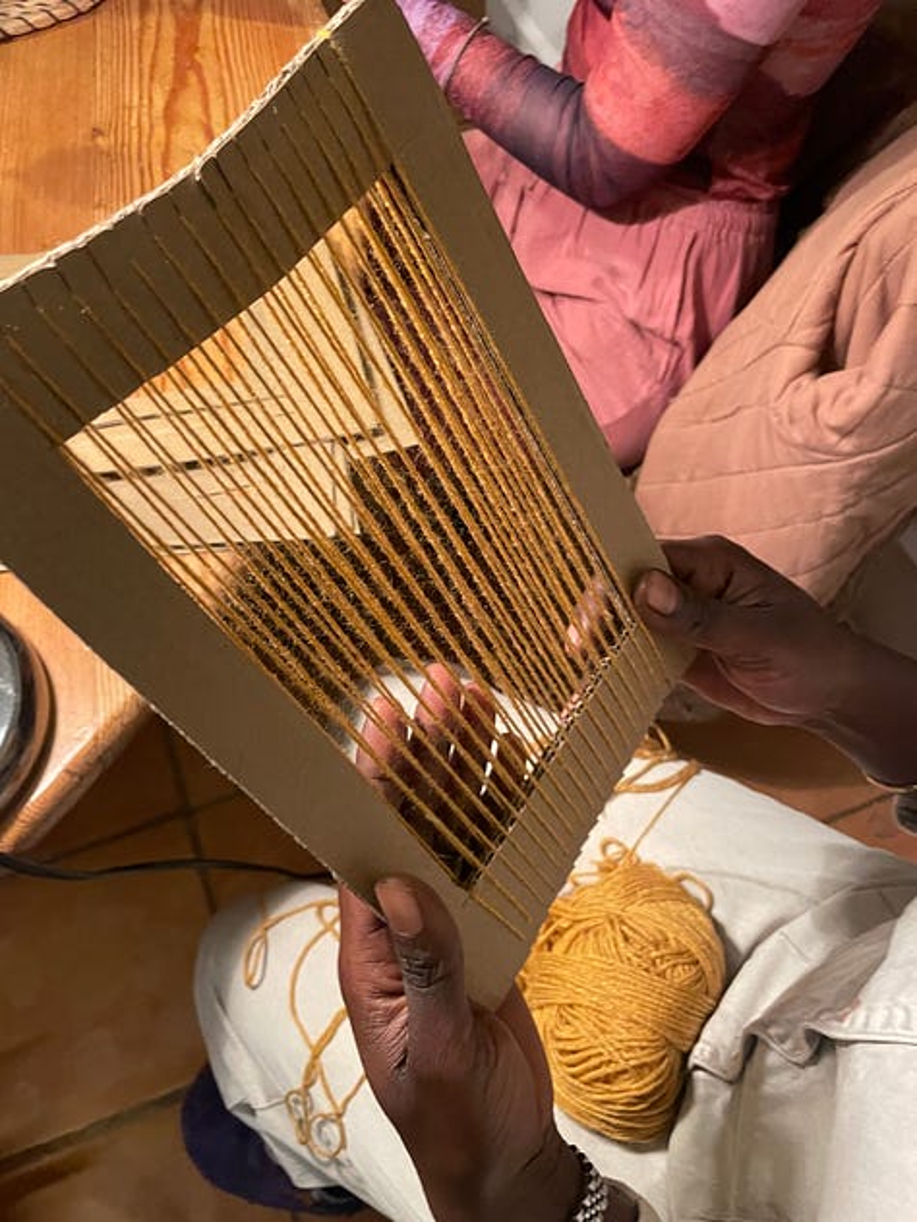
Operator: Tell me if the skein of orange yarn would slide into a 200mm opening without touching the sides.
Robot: yes
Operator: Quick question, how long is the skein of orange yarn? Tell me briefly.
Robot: About 130mm.
